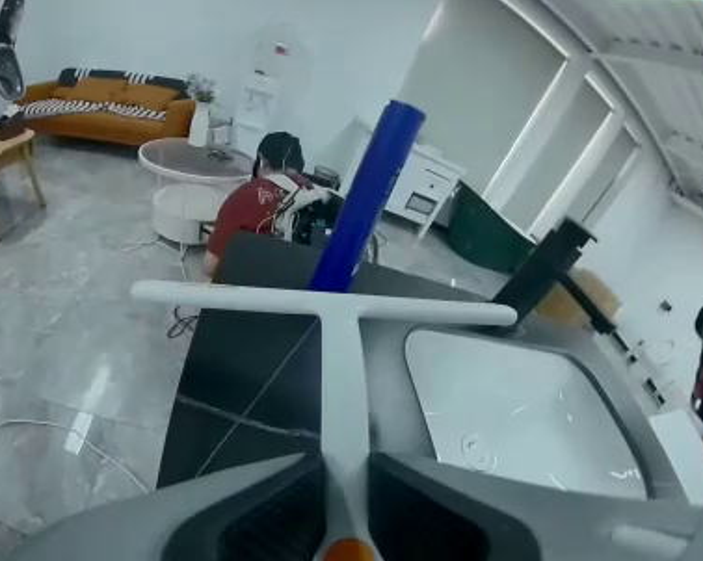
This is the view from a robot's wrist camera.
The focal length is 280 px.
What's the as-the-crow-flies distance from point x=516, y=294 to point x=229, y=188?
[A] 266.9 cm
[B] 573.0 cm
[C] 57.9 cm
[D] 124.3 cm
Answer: [D] 124.3 cm
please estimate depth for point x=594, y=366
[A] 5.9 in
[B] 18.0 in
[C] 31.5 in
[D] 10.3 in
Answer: [B] 18.0 in
